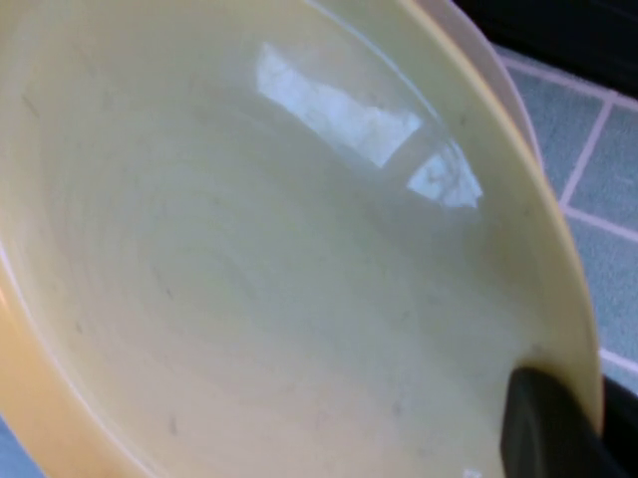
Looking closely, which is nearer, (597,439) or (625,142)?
(597,439)

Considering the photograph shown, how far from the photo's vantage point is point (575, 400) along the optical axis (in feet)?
0.326

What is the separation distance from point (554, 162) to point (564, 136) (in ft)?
0.033

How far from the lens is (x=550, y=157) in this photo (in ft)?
0.756

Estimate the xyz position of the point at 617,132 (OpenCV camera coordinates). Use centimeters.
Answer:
(11.3, -4.2, 22.5)

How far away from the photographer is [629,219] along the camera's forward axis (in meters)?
0.225

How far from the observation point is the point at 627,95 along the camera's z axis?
0.221 m

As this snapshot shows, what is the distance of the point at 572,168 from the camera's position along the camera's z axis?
229 mm

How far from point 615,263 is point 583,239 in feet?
0.047

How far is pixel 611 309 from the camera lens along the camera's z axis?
0.227 metres

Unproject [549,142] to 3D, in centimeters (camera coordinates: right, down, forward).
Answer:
(9.0, -3.9, 23.0)

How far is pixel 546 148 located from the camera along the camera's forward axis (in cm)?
23.0

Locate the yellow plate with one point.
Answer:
(260, 249)

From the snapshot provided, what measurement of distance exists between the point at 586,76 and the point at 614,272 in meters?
0.073

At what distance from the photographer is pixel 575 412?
0.313 feet

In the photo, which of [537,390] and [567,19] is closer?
[537,390]

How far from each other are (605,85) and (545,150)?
30 mm
